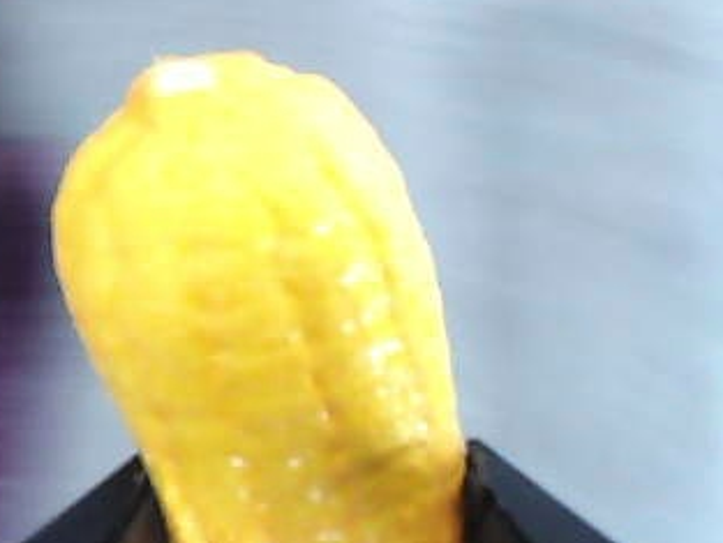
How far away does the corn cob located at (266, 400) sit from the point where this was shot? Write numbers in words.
Four inches
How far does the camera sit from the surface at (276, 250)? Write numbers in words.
Four inches
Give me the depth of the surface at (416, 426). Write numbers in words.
Five inches
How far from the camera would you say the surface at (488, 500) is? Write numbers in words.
Five inches
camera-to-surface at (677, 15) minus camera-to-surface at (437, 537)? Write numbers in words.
Thirteen inches
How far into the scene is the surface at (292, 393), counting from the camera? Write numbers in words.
Four inches
